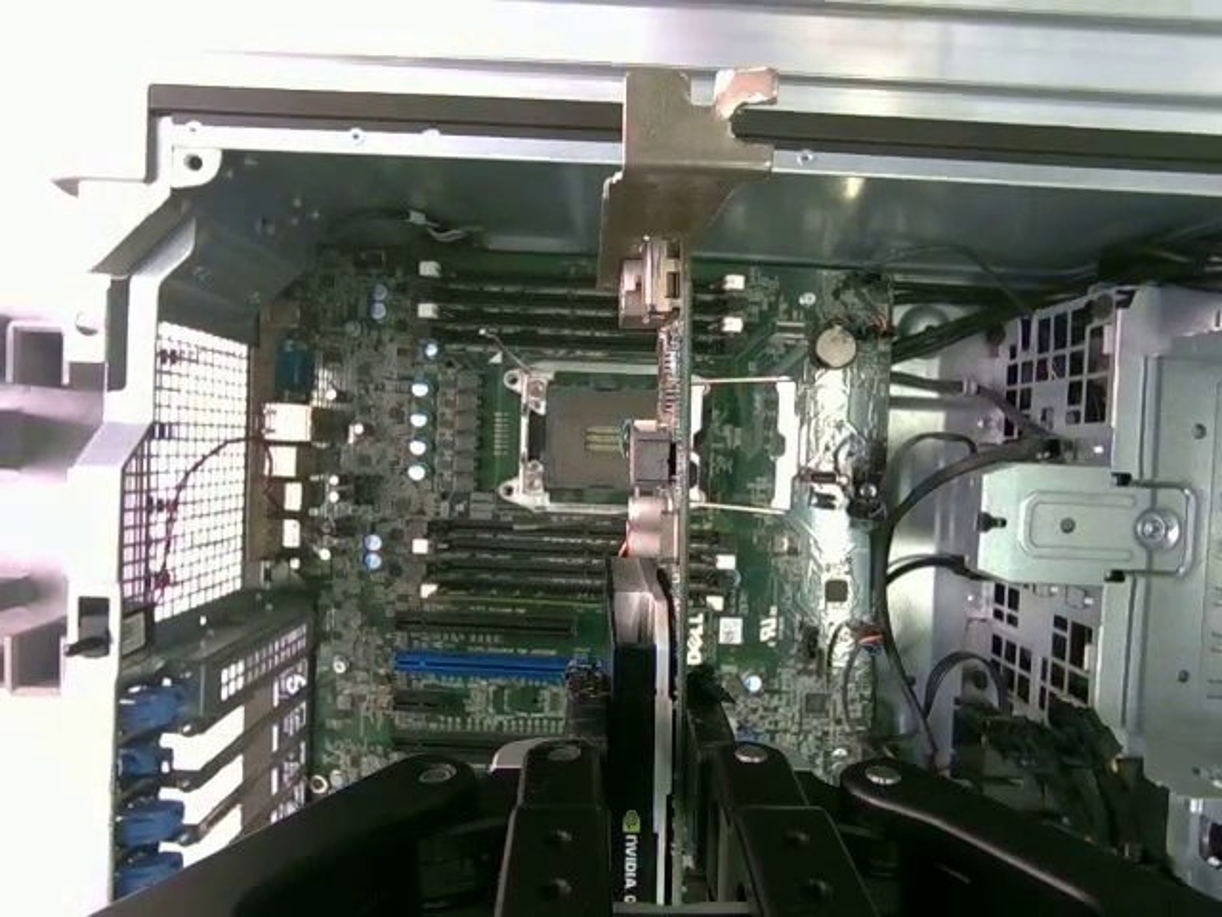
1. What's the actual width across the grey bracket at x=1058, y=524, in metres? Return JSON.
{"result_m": 0.049}
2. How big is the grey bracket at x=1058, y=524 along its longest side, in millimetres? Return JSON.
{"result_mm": 86}
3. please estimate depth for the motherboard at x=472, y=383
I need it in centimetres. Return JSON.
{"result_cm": 37.3}
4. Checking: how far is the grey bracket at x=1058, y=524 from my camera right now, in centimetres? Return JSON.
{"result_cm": 29.9}
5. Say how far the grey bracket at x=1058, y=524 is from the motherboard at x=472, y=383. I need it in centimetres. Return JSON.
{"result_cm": 26.7}
